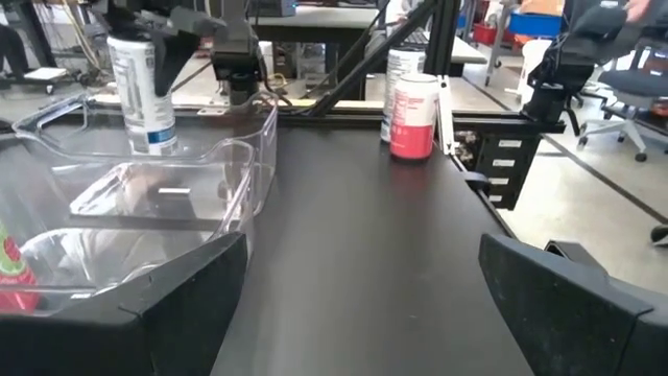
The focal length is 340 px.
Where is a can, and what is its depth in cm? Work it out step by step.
Position in the image: (415, 90)
Edges: (409, 159), (419, 73)
Apparent size = √((419 - 409)² + (159 - 73)²) = 87 px
Physical size ≈ 13.0 cm
Distance = focal length × physical size / apparent size = 340 × 13.0 / 87 = 50.8 cm
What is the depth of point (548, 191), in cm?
210.6
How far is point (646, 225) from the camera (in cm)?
182.3
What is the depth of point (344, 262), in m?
0.347
